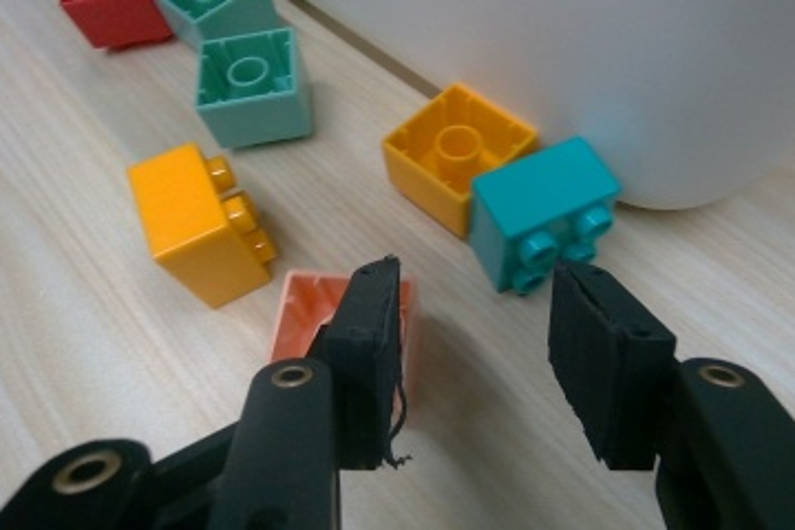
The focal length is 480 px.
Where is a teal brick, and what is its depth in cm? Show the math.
Location: (255, 91)
Endpoints: (242, 35), (260, 142)
Size in pixels = √((260 − 242)² + (142 − 35)²) = 109 px
Actual size ≈ 3.6 cm
Depth = focal length × actual size ÷ size in pixels = 480 × 3.6 ÷ 109 = 15.9 cm
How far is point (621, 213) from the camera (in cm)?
14.7
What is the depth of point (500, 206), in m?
0.11
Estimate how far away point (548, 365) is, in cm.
12.6
